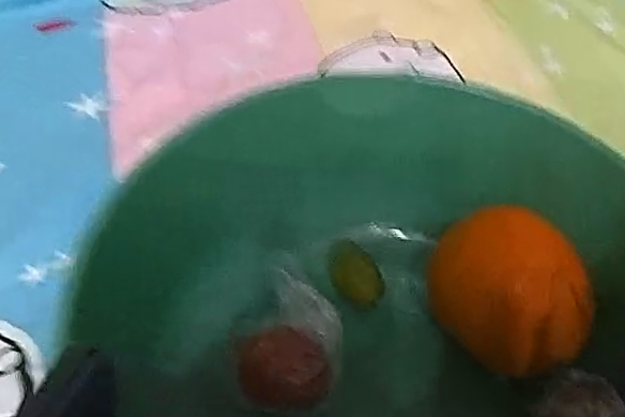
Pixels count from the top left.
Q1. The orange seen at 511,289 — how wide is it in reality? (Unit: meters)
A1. around 0.067 meters

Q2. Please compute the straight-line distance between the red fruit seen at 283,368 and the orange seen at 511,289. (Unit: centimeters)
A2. around 8.2 centimeters

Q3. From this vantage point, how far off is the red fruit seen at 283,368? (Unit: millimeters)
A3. around 216 millimeters

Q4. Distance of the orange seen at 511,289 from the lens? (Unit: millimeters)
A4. around 218 millimeters

